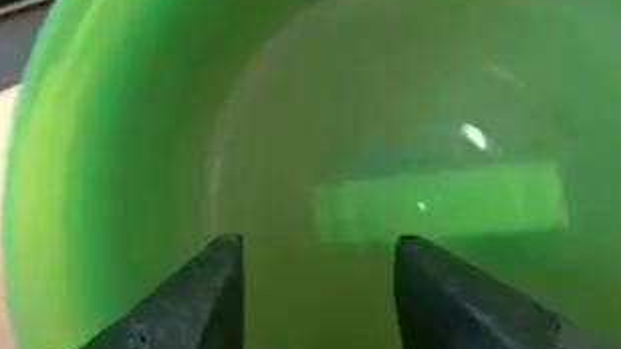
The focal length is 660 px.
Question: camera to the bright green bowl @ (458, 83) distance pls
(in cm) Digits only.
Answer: 12.4

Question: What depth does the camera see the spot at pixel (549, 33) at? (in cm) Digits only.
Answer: 12.2

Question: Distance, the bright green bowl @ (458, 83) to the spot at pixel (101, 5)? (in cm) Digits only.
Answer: 6.6

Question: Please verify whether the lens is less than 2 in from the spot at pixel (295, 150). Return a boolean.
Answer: False

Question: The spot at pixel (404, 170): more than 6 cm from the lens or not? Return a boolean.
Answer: True

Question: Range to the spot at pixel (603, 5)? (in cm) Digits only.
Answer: 12.0

